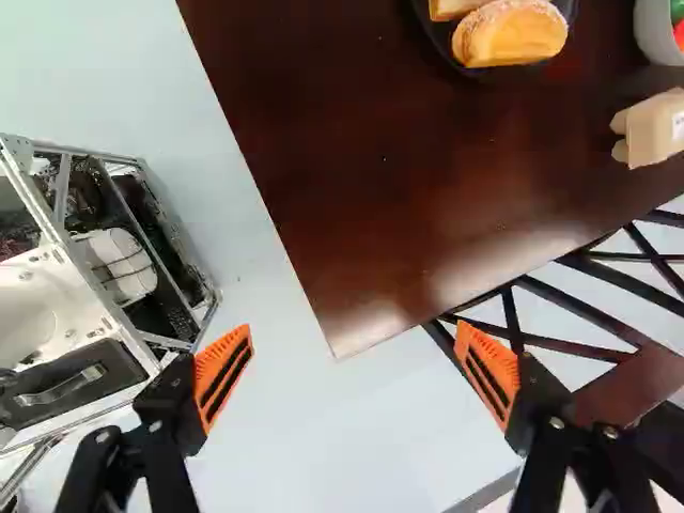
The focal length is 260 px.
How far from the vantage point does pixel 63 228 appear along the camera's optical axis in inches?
17.10

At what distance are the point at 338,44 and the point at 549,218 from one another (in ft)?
1.334

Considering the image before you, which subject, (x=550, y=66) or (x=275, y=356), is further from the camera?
(x=275, y=356)

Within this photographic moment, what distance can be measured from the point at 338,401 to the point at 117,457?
1.381 m

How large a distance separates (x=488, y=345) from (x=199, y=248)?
3.438 feet

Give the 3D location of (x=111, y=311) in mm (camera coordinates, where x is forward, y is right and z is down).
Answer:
(476, -451, 80)

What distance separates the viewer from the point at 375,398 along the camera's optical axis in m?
1.393

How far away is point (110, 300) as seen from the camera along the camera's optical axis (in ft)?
1.581

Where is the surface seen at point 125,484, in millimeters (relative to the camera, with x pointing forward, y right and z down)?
(101, -93, 88)

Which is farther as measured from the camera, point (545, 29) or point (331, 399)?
point (331, 399)

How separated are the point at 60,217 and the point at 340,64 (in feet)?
1.802

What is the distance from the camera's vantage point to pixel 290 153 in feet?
0.966

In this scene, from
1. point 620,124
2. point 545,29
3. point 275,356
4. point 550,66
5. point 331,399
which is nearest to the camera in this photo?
point 545,29

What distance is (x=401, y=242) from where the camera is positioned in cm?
36.3

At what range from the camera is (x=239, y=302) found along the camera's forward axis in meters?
1.058

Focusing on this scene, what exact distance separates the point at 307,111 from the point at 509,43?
23.2 cm

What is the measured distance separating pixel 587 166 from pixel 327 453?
165.1cm

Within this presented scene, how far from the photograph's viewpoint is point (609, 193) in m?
0.440

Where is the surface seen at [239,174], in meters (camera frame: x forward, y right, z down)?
(0.907, -0.397, -0.334)

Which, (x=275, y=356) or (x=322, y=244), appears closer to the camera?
(x=322, y=244)

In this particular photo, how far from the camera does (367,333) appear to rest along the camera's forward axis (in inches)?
15.38

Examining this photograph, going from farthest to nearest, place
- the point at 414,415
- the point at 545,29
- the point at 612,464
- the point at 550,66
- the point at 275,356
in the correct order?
the point at 414,415
the point at 275,356
the point at 550,66
the point at 545,29
the point at 612,464

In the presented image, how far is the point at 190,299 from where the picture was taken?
3.036 feet
